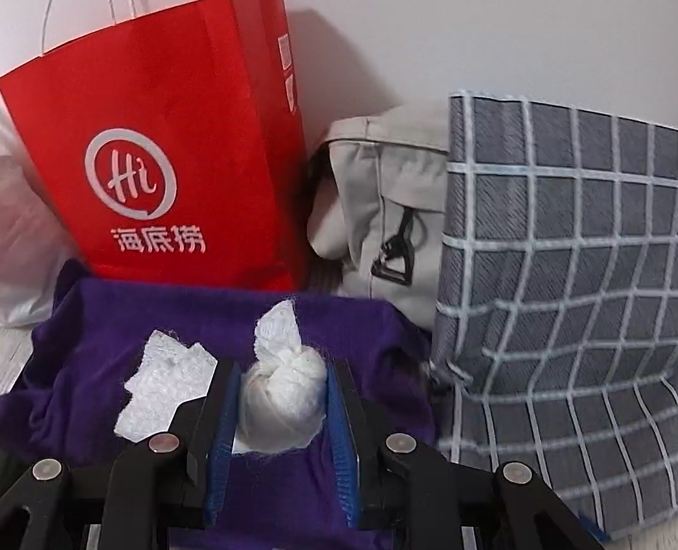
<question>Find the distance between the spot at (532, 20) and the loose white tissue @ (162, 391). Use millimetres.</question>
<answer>394 millimetres</answer>
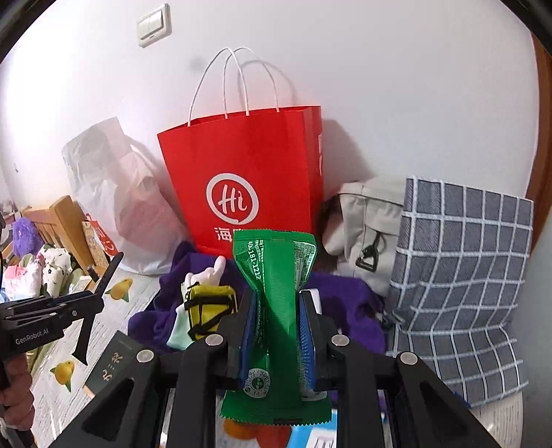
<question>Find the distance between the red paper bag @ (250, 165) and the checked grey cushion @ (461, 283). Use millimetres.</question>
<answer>326 millimetres</answer>
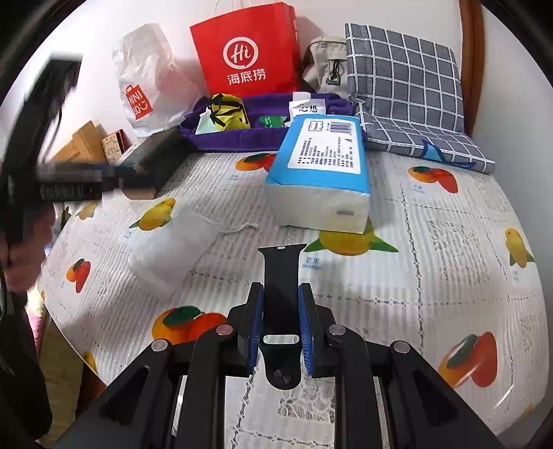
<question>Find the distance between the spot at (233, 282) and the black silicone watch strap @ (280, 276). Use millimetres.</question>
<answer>70 millimetres</answer>
